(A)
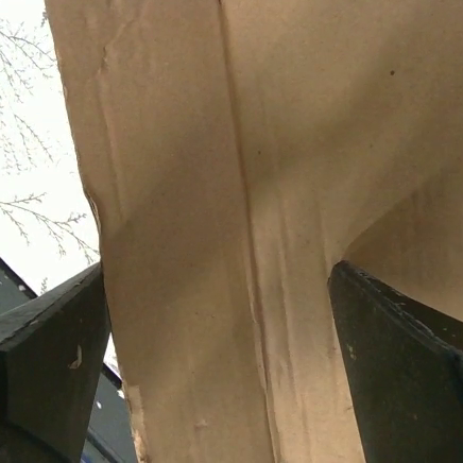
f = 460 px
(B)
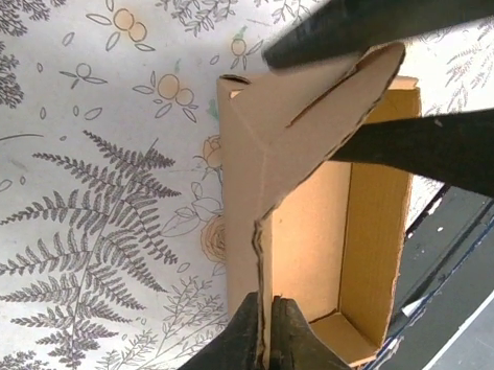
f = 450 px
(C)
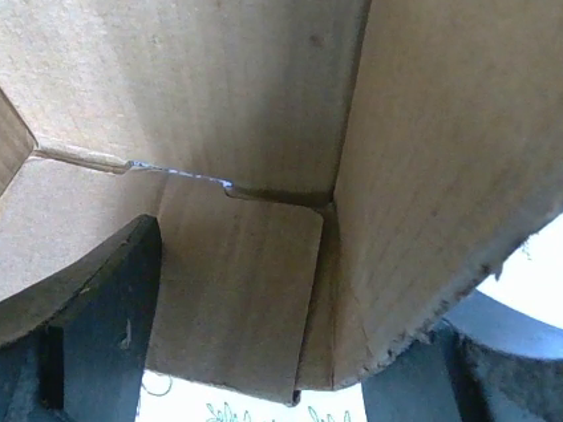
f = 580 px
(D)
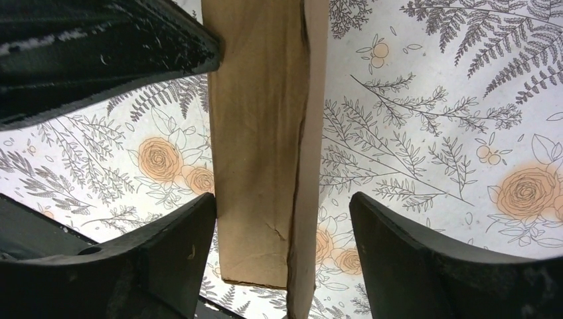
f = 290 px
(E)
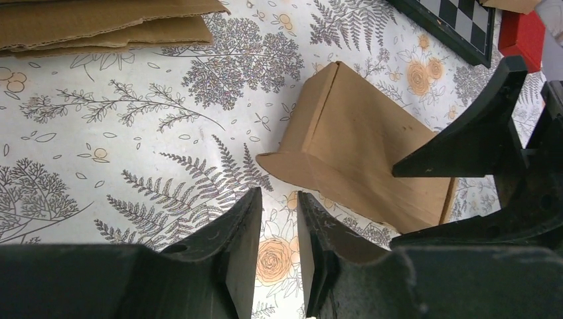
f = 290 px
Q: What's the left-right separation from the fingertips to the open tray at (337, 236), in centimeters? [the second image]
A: 4.2 cm to the right.
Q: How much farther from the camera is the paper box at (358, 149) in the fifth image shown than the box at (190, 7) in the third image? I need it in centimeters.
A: 14.1 cm.
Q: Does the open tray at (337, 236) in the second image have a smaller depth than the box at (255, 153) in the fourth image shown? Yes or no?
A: No.
